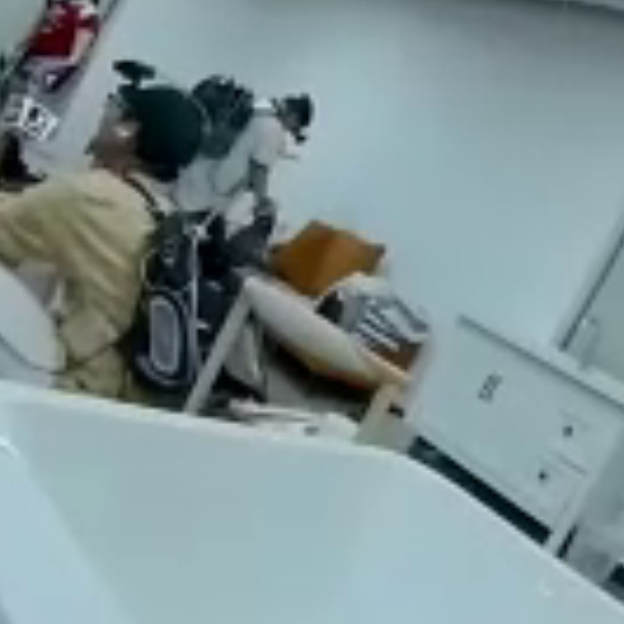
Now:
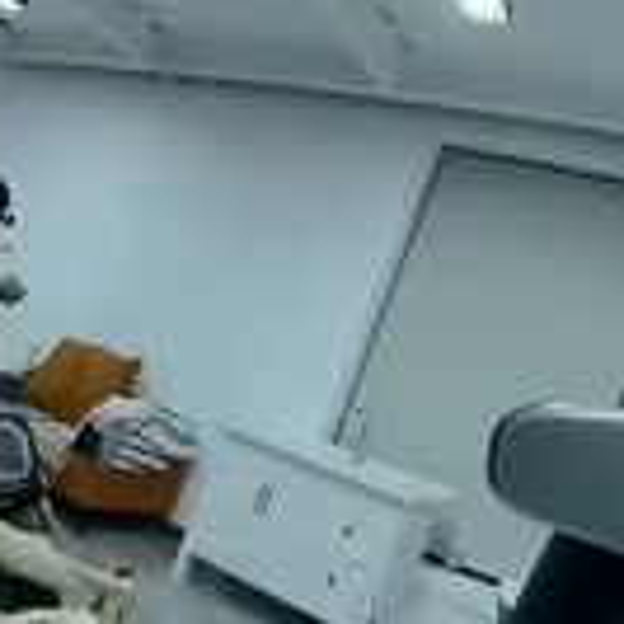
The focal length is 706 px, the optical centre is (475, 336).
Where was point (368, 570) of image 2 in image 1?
[581, 472]
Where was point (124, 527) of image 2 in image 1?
[350, 398]
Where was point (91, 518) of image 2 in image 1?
[320, 384]
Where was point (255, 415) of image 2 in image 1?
[490, 309]
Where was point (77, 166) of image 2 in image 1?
[340, 64]
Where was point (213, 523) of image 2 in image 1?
[436, 404]
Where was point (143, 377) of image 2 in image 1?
[385, 263]
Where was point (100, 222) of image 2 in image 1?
[359, 119]
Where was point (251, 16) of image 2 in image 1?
out of view
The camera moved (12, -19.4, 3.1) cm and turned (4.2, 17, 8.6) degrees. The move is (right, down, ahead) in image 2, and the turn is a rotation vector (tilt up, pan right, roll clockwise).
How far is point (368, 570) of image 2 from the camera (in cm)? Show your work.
Same point in image 1: (581, 472)
Lens distortion: too large to triangulate
Estimated depth ≈ 283.3 cm
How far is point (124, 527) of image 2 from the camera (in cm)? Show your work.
Same point in image 1: (350, 398)
Lens distortion: too large to triangulate
Estimated depth ≈ 345.8 cm
